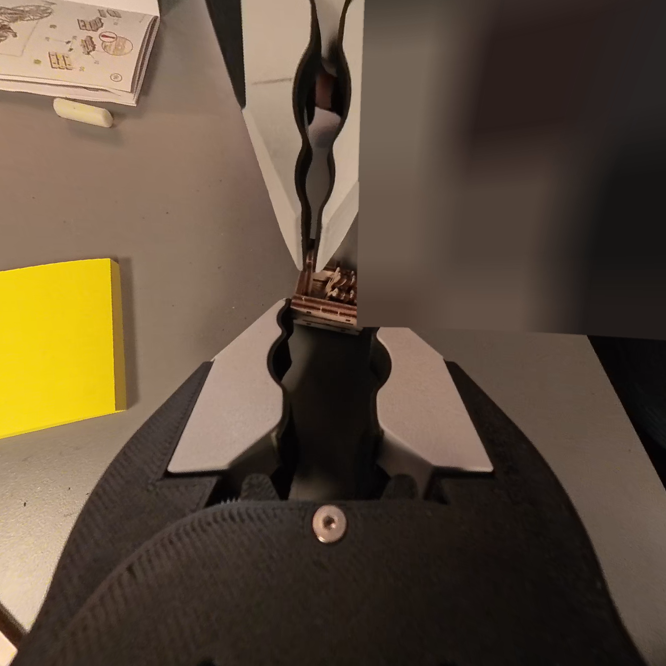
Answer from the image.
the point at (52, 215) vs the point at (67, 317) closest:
The point at (67, 317)
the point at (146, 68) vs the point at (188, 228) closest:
The point at (188, 228)
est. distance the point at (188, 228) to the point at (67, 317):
73 mm
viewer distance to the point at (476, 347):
161 mm
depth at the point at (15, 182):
154 mm
